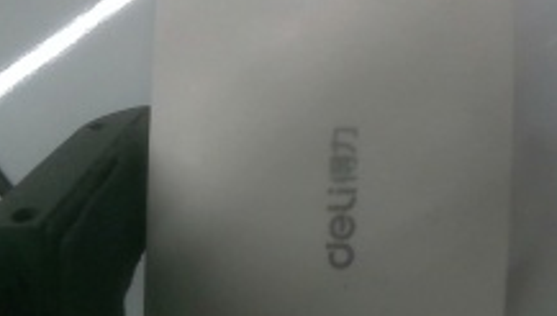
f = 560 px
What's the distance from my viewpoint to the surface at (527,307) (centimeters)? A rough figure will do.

13

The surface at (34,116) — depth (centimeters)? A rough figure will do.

11

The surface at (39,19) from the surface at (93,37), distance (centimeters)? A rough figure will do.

1

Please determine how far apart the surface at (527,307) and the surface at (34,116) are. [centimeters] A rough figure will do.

11

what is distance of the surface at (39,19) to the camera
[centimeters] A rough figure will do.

11

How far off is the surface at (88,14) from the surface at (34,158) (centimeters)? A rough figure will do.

3

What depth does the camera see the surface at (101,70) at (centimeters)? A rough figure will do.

11

